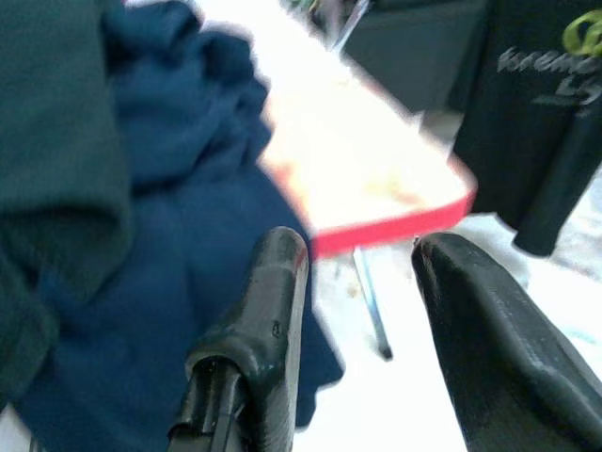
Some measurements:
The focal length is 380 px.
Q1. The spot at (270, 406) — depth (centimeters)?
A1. 6.0 centimeters.

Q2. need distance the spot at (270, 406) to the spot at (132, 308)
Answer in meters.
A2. 0.084 meters.

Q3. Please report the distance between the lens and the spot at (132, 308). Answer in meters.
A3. 0.126 meters.

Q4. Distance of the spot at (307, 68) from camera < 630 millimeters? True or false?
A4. True.

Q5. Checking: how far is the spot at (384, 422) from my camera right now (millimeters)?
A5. 785 millimeters.

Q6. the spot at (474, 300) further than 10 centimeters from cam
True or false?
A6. False.

